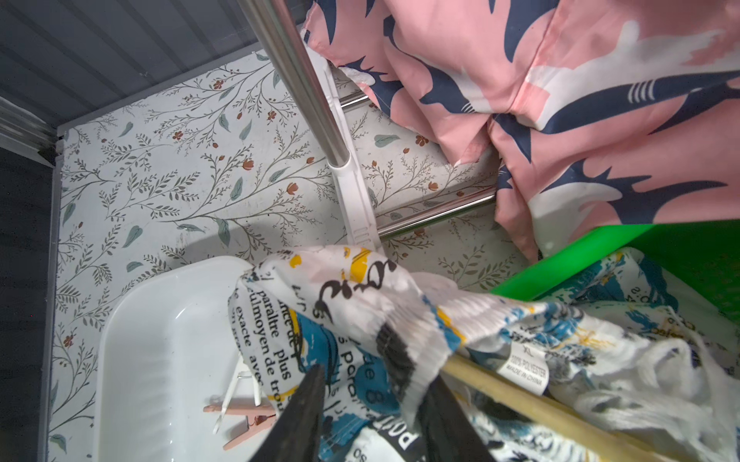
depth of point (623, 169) 6.7 inches
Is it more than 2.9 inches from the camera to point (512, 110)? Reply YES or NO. YES
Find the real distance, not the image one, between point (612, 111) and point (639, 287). 5.7 inches
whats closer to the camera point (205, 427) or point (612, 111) point (612, 111)
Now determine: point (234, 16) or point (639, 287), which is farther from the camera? point (234, 16)
